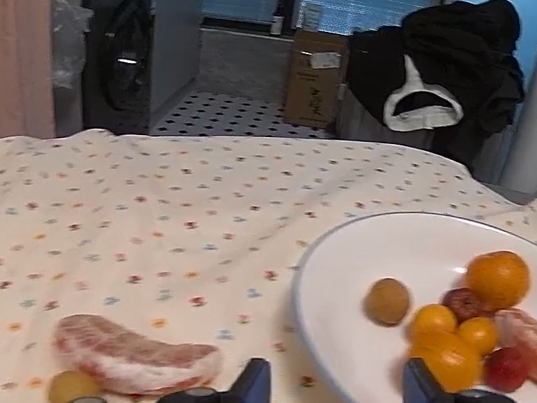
Width-wise, the small tan round fruit at [387, 299] comes in at 1 inch.
